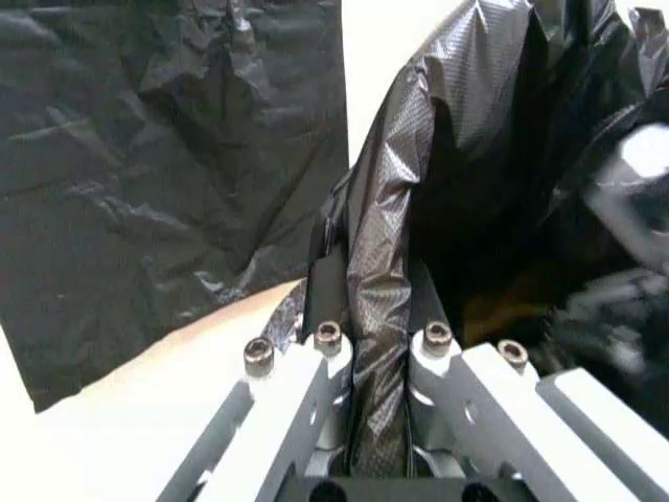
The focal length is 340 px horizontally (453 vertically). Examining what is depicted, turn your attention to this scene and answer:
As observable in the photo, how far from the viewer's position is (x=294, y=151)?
1.173ft

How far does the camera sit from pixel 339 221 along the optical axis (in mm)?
127

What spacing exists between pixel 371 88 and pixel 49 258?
14.04 inches

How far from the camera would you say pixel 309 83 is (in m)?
0.347

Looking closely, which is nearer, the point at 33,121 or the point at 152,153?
the point at 33,121

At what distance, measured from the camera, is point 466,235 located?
0.156 metres

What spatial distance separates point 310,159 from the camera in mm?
371

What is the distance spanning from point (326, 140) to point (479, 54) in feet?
0.904

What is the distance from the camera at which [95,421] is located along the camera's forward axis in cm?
33.0

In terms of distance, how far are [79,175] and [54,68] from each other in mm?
56

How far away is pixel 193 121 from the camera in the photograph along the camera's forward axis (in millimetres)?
303

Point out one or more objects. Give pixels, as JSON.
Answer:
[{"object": "black film", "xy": [381, 272]}]

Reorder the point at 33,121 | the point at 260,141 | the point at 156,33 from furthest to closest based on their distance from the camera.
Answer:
the point at 260,141 > the point at 156,33 > the point at 33,121

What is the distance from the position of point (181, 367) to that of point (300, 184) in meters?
0.198

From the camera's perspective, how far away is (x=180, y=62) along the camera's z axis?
0.935ft

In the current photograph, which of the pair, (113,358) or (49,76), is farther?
(113,358)

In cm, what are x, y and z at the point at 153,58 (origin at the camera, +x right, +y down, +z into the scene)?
(-14.8, -12.1, 27.7)

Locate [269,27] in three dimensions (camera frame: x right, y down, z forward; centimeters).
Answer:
(-5.9, -15.7, 31.1)
